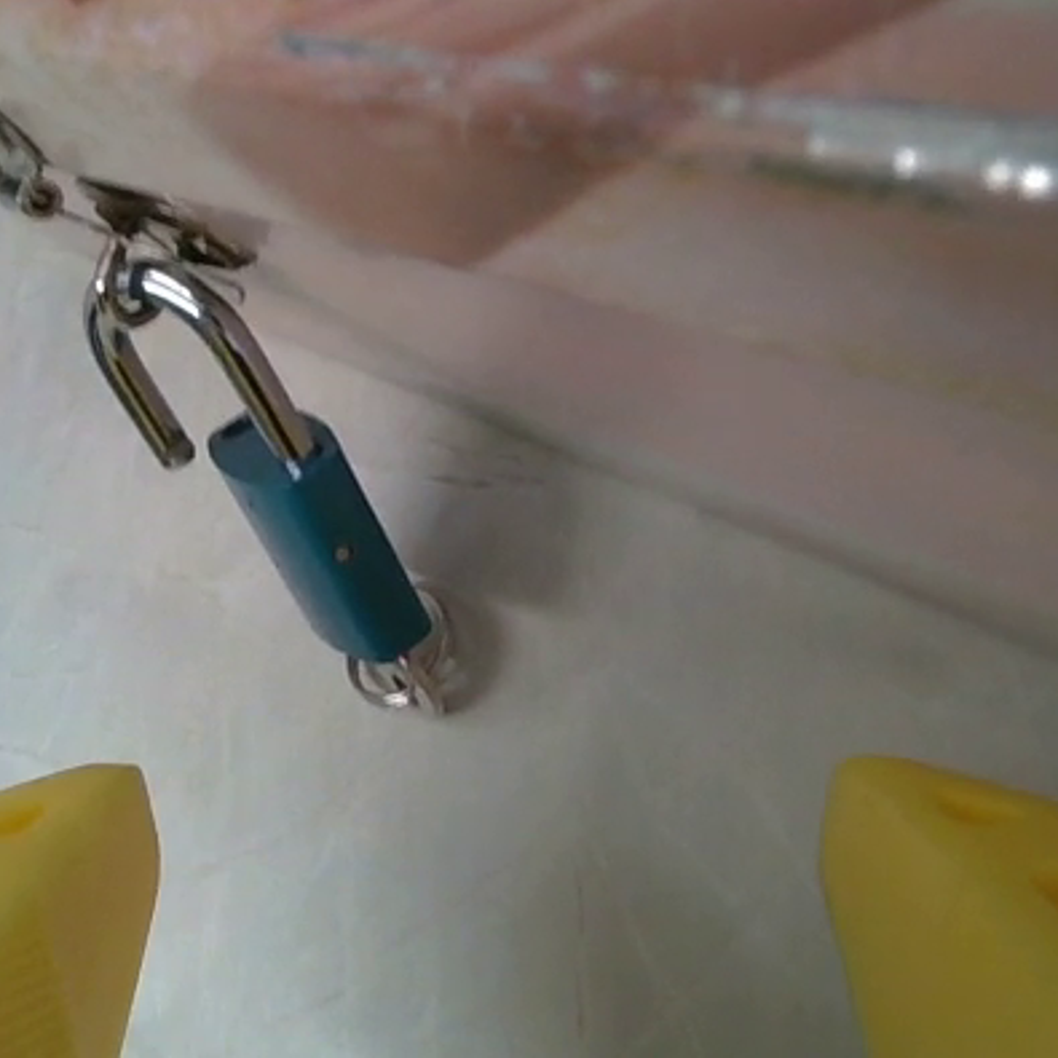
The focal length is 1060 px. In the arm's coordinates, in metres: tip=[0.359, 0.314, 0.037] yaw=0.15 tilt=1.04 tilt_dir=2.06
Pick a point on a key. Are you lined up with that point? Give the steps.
Key: pixel (403, 678)
Going straight down, the gripper lands at: (604, 842)
Gap right in the image ≈ -0.023 m
Gap up in the image ≈ 0.020 m
Image right, in the arm's axes = (cos(yaw), sin(yaw)) = (cos(0.15), sin(0.15)) = (0.989, 0.149)
Image up, in the arm's axes = (-sin(yaw), cos(yaw)) = (-0.149, 0.989)
Move = gap right · image right + gap up · image up = -0.023 · (0.989, 0.149) + 0.020 · (-0.149, 0.989) = (-0.026, 0.016) m
Goal = tip + move = (0.359, 0.314) + (-0.026, 0.016) = (0.333, 0.330) m
Distance to move = √((-0.026)² + 0.016²) = 0.031 m
Lined up (within 0.02 m)? 0.031 ≥ 0.02, so no
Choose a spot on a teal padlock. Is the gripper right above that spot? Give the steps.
Teal padlock: pixel (314, 539)
Going straight down, the gripper lands at: (604, 842)
Gap right in the image ≈ -0.017 m
Gap up in the image ≈ 0.028 m
Image right, in the arm's axes = (cos(yaw), sin(yaw)) = (cos(0.15), sin(0.15)) = (0.989, 0.149)
Image up, in the arm's axes = (-sin(yaw), cos(yaw)) = (-0.149, 0.989)
Move = gap right · image right + gap up · image up = -0.017 · (0.989, 0.149) + 0.028 · (-0.149, 0.989) = (-0.021, 0.025) m
Goal = tip + move = (0.359, 0.314) + (-0.021, 0.025) = (0.338, 0.339) m
Distance to move = √((-0.021)² + 0.025²) = 0.033 m
Lined up (within 0.02 m)? 0.033 ≥ 0.02, so no
